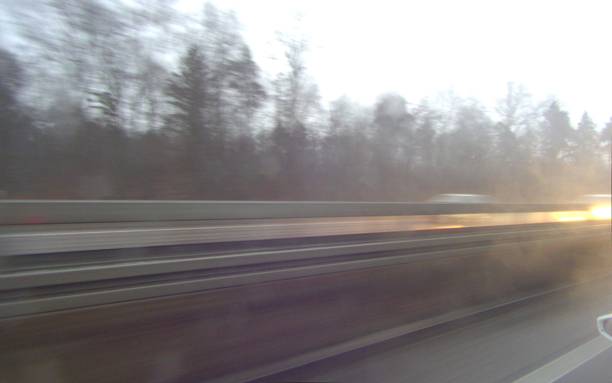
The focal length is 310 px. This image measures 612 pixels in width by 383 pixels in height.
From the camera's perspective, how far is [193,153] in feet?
110

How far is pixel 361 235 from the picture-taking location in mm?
5019

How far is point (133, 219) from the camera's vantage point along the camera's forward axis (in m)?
2.89

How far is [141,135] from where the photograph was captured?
34.0 m

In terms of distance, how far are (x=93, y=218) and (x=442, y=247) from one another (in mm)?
4505

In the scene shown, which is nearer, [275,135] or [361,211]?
[361,211]

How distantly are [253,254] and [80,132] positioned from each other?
4578 cm

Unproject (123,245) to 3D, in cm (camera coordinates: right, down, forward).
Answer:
(-185, 50, 314)

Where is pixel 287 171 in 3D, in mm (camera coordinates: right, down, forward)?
(-2951, -2937, 43423)

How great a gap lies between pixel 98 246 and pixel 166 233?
59cm

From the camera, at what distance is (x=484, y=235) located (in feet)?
17.5

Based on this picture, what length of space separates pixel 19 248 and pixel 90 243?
0.49m

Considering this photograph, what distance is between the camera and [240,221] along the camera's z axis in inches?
136

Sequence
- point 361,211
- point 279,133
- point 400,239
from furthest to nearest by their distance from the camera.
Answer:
1. point 279,133
2. point 400,239
3. point 361,211

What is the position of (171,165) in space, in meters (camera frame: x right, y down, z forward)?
(-13.54, -2.70, 31.11)

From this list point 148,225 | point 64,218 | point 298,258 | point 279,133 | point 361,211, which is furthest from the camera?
point 279,133

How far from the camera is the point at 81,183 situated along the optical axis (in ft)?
8.81

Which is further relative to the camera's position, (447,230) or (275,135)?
(275,135)

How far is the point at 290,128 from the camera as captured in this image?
43.1 meters

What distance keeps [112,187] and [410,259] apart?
3634 millimetres

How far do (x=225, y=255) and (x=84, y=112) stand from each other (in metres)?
45.8

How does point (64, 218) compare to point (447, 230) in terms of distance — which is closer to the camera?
point (64, 218)

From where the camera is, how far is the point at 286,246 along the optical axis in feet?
13.0
